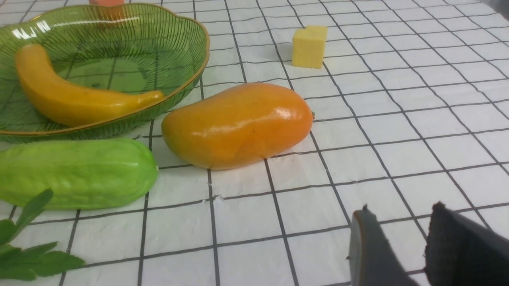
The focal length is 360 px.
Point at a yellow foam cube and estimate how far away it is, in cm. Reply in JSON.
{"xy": [310, 37], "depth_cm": 40.1}
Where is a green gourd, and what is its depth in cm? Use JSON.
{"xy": [100, 173], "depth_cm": 24.0}
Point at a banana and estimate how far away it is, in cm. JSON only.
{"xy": [76, 105], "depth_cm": 31.4}
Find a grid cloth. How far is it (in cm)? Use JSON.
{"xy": [244, 227], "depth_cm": 25.4}
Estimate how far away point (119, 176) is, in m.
0.243
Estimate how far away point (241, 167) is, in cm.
29.9
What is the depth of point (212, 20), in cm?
51.9
